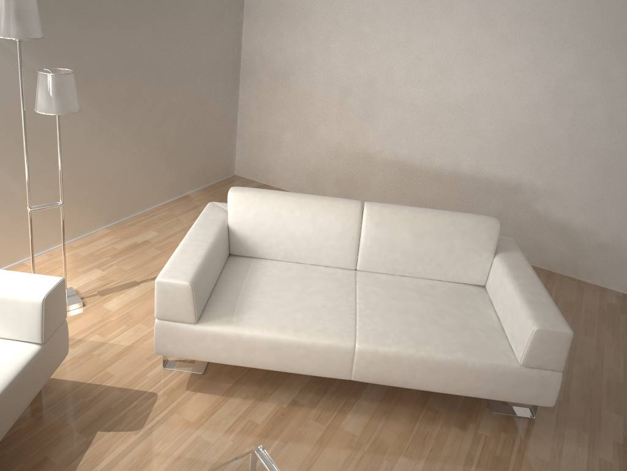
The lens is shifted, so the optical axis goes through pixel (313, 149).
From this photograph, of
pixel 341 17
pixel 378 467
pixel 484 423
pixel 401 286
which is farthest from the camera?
pixel 341 17

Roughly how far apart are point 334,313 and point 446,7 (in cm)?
244

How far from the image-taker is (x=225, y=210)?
3.01m

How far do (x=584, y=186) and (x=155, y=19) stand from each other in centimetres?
324

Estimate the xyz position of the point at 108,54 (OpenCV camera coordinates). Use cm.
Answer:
(-137, -64, 358)

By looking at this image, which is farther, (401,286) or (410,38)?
(410,38)

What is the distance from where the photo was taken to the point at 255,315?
7.88 feet

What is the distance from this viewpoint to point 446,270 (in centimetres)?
283

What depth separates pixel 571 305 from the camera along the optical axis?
11.5 ft

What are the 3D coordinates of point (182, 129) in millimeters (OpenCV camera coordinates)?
(-1077, -168, 4398)

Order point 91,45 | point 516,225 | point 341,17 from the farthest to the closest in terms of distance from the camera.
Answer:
1. point 341,17
2. point 516,225
3. point 91,45

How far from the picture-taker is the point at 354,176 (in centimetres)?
457

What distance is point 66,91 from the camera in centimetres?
260

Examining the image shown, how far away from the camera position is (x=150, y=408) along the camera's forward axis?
7.68ft

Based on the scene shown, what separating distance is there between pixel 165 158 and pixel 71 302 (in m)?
1.55

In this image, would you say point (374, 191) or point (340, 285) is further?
point (374, 191)

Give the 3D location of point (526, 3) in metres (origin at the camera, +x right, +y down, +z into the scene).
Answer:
(1.44, -0.99, 3.64)

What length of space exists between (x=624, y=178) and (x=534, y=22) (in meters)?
1.20

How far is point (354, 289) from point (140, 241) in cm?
177

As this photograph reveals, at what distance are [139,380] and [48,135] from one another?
1655 mm

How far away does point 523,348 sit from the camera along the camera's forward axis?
2256mm

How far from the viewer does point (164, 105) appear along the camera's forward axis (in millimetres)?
4153
